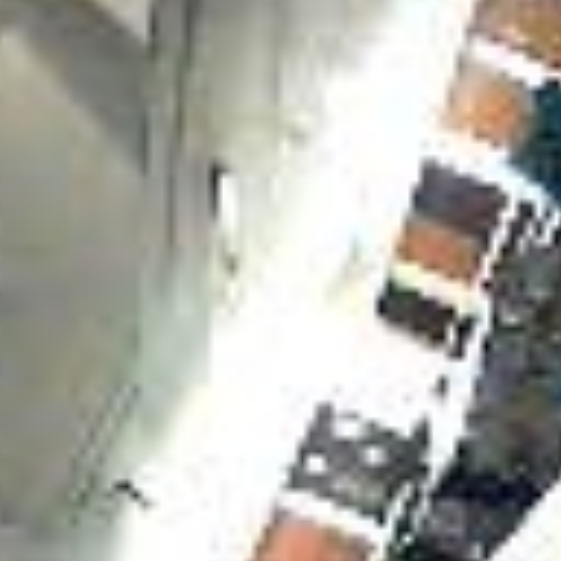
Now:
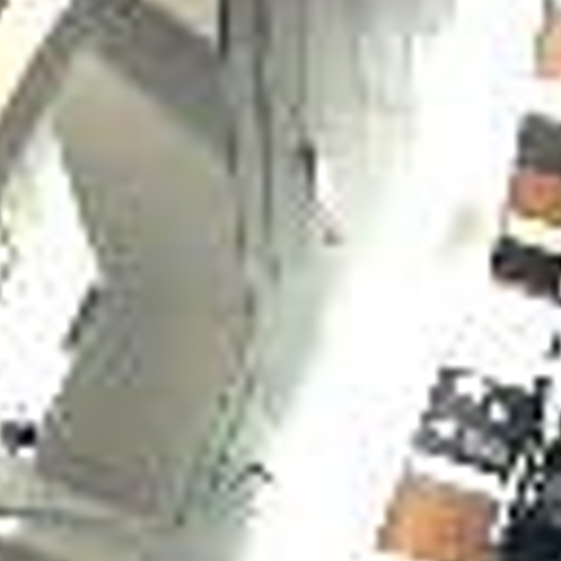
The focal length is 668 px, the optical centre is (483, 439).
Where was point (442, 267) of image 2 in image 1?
[330, 304]
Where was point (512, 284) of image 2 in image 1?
[397, 328]
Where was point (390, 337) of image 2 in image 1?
[273, 368]
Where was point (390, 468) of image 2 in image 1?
[262, 500]
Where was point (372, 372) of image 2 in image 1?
[252, 401]
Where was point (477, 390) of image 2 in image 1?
[355, 431]
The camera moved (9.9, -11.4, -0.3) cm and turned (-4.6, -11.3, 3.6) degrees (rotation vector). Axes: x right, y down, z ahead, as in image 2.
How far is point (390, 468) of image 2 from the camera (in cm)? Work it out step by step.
Same point in image 1: (262, 500)
Lens distortion: too large to triangulate
Estimated depth ≈ 538.1 cm
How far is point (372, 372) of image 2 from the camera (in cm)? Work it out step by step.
Same point in image 1: (252, 401)
Lens distortion: too large to triangulate
Estimated depth ≈ 558.7 cm
